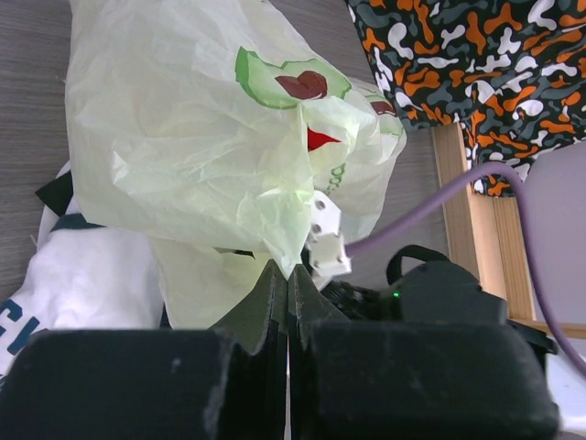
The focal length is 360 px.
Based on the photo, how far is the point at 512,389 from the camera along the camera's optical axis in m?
0.031

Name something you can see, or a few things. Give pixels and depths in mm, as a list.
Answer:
- bag (211,137): 152 mm

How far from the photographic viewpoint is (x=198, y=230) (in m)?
0.147

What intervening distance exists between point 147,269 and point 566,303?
875 mm

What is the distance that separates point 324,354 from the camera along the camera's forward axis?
0.110 feet

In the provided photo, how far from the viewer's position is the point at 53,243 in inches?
10.60

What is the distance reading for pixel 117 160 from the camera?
155 millimetres

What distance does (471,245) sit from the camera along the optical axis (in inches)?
25.70

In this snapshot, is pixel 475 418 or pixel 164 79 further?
pixel 164 79

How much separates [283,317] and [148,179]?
94mm

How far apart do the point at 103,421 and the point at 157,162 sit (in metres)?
0.137

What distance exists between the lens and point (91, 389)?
0.031 meters

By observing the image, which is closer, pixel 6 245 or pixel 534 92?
pixel 6 245

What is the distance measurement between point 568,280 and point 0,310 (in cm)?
95.8

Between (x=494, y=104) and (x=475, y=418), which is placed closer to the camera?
(x=475, y=418)

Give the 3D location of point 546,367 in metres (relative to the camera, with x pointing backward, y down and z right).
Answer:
(-0.259, 0.106, 0.184)

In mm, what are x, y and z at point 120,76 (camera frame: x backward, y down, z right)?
(-174, -71, -85)

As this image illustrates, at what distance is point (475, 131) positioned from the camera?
2.349 ft
